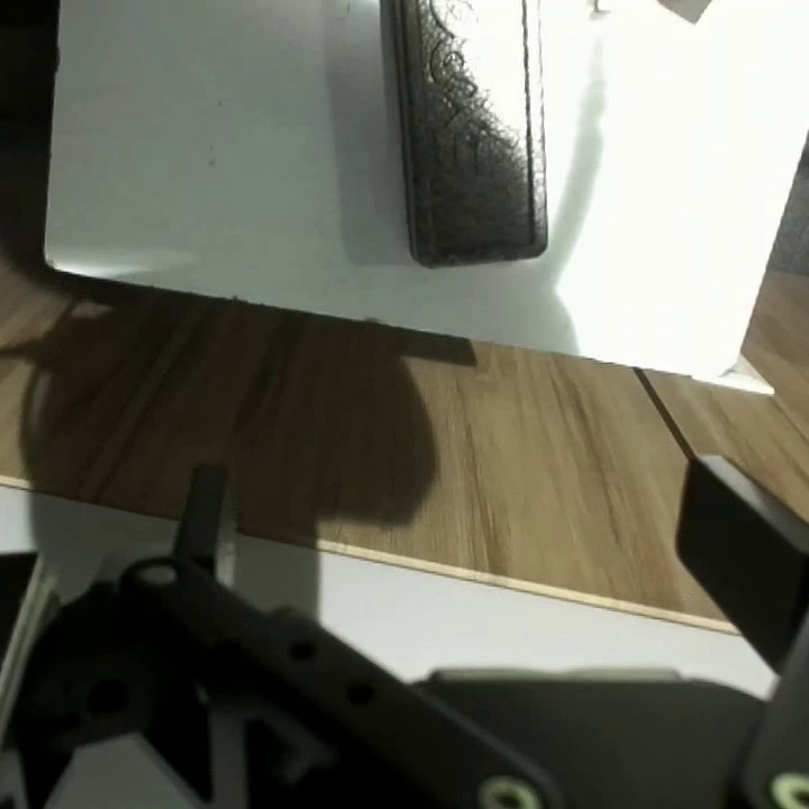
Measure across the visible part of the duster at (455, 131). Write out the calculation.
Real span: about 5.2 cm
Opposite edges: (402, 134), (542, 127)
Apparent span = sqrt((542 - 402)^2 + (134 - 127)^2) = 140 px
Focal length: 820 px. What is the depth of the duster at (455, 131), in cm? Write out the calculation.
Depth = focal length * real span / apparent span = 820 * 5.2 / 140 = 30.5 cm
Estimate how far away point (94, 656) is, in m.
0.111
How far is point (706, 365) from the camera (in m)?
0.347
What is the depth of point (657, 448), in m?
0.692
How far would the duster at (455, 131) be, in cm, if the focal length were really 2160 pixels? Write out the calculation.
Depth = focal length * real span / apparent span = 2160 * 5.2 / 140 = 80.2 cm
